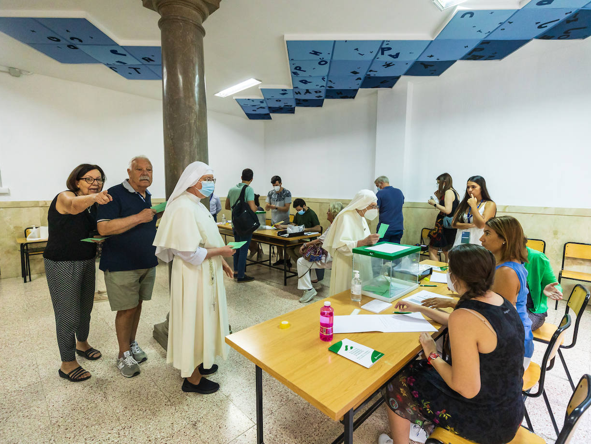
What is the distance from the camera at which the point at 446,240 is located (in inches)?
178

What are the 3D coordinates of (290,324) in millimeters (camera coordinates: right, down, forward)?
(-27, 635, 1760)

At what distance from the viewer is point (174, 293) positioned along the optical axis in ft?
6.76

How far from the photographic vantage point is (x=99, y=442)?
186cm

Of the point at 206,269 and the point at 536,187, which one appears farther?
the point at 536,187

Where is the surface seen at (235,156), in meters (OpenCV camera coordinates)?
(-1.72, -1.90, 8.27)

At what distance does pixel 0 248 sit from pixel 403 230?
733 cm

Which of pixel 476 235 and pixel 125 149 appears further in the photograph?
pixel 125 149

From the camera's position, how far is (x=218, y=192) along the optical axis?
25.8ft

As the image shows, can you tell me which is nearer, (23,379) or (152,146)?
(23,379)

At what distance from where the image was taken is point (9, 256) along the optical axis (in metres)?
5.15

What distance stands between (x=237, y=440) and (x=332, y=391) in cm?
112

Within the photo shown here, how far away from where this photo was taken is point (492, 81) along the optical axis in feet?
15.0

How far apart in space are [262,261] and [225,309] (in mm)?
3793

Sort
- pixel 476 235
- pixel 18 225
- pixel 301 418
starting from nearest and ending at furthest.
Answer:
1. pixel 301 418
2. pixel 476 235
3. pixel 18 225

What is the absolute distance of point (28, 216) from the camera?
532 centimetres

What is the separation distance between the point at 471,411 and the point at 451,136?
5012 millimetres

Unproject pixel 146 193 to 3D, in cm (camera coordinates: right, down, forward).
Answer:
(-132, -25, 257)

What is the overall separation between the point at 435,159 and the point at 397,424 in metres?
4.96

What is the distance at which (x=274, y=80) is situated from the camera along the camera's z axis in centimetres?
555

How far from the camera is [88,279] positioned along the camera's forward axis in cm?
250

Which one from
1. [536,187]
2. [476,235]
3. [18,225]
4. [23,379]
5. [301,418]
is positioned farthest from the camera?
[18,225]

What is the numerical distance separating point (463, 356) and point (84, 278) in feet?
9.22
